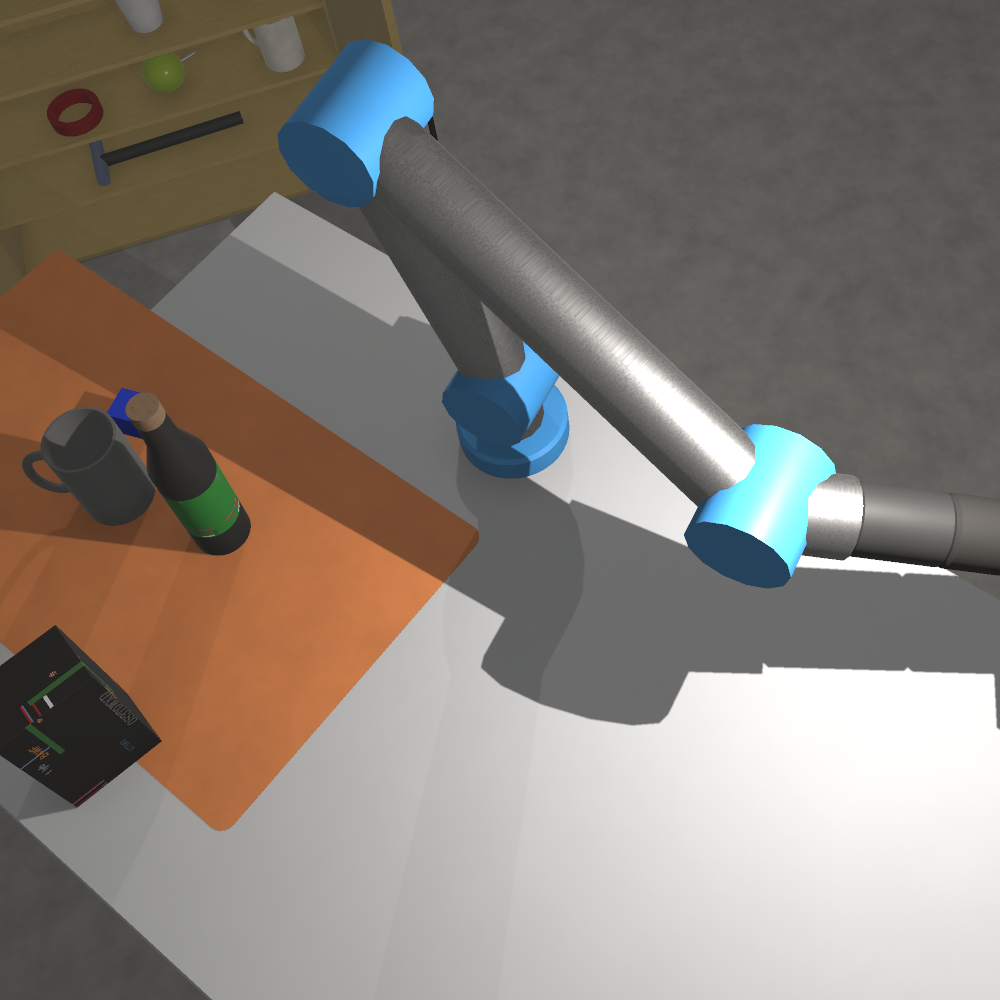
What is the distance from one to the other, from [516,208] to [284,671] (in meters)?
1.550

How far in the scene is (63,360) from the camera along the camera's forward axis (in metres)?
1.429

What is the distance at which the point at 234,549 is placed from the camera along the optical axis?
1280mm

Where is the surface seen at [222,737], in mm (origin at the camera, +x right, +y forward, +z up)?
(-262, 1185, -224)

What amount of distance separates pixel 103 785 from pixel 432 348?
0.563m

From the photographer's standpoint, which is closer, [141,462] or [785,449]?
[785,449]

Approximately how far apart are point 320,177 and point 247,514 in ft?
1.371

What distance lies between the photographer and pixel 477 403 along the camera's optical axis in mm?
1192

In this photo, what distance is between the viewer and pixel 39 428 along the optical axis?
138.6 centimetres

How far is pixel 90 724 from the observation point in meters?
1.089

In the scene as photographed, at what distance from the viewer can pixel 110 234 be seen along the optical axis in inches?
103.16

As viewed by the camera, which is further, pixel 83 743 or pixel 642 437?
pixel 83 743

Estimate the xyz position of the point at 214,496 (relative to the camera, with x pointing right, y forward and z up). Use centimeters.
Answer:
(-27.3, 120.1, 0.3)

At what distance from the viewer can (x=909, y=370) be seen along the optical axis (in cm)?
225.4

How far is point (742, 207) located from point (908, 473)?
0.661 metres

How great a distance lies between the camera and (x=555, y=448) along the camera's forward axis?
127.1 centimetres

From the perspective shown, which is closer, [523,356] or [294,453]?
[523,356]

